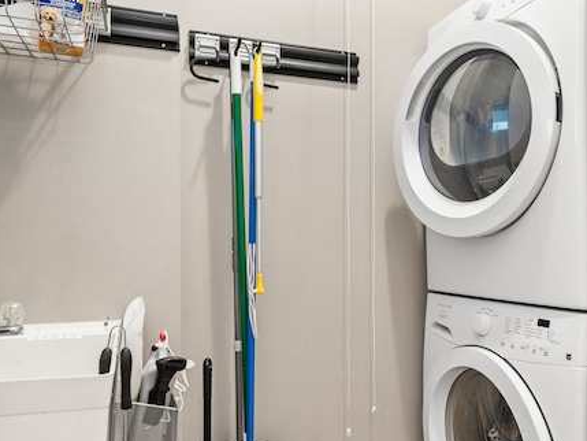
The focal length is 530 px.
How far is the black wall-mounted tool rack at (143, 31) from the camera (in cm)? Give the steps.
Edges: (98, 36), (179, 47)
Actual size ≈ 20.9 cm
Apparent size = √((179 − 98)² + (47 − 36)²) = 82 px
Depth = focal length × actual size ÷ apparent size = 530 × 20.9 ÷ 82 = 135.1 cm
